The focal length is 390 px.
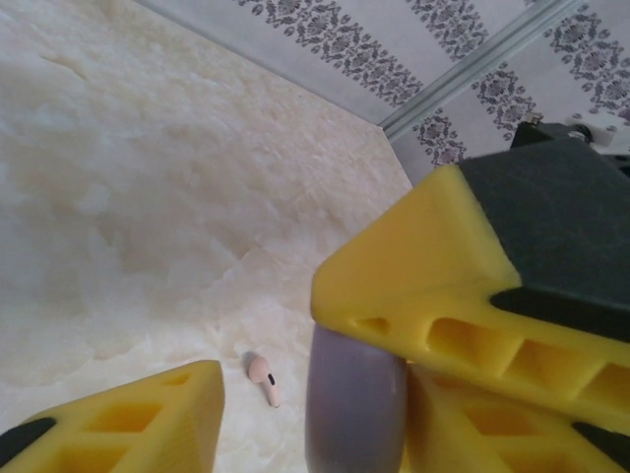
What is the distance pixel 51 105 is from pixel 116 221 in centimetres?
8.3

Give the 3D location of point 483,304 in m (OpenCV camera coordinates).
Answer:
(0.026, 0.009, 0.056)

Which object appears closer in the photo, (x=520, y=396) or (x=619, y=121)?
(x=520, y=396)

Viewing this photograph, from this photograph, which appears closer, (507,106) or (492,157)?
(492,157)

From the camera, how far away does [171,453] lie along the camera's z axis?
6.3cm

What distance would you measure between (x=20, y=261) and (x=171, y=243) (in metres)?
0.09

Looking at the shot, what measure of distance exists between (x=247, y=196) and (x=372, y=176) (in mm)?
304

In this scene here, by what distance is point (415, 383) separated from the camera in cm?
7.9

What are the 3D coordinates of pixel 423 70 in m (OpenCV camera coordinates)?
(0.210, -0.308, 0.701)

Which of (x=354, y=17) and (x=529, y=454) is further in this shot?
(x=354, y=17)

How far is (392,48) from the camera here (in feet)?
2.01

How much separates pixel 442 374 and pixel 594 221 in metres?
0.04

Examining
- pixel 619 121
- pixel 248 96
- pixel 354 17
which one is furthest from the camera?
pixel 354 17

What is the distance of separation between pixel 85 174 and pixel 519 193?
235 millimetres

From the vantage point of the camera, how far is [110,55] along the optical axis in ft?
0.96

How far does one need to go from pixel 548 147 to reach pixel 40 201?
226mm

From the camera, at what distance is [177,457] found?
66 millimetres

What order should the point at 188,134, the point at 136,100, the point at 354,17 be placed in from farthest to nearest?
the point at 354,17, the point at 188,134, the point at 136,100

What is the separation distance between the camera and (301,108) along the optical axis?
51.6cm

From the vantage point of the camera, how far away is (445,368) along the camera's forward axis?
6.9 centimetres

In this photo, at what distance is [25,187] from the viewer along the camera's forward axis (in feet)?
0.65

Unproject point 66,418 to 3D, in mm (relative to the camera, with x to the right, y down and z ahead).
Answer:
(-42, 31, 66)

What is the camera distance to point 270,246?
32.6cm
